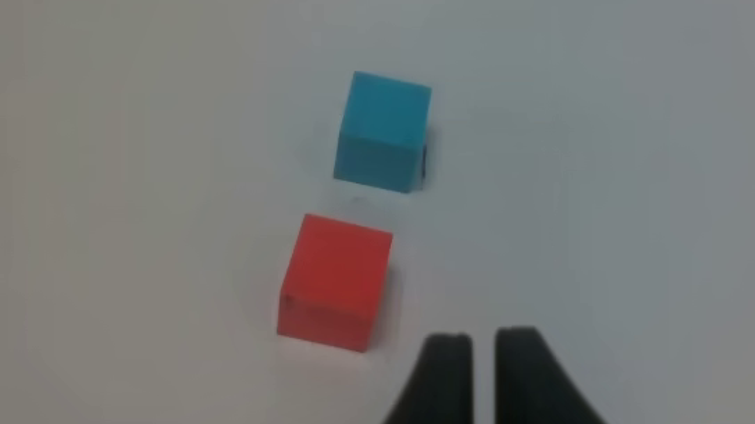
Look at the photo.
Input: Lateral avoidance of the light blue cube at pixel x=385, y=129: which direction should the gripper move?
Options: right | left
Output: right
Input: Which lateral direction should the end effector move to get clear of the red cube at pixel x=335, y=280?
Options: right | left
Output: right
